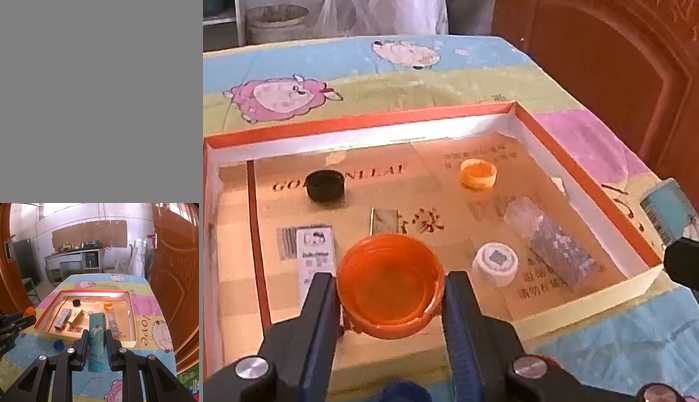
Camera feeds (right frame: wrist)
Operator: The black cap at column 323, row 186 closer than 13 centimeters to the lens?
Robot: nope
Operator: What depth does the camera see the small orange cap at column 477, row 171 at, in centimetres? Number only.
Robot: 36.7
Operator: Quick one: how much further out is the white cap at column 497, row 262 than the large orange cap at column 390, row 286, in centimetres? Number only.
Robot: 16.7
Operator: From this vantage point, how far off is the surface at column 297, row 333, in centimetres? Number only.
Robot: 9.0
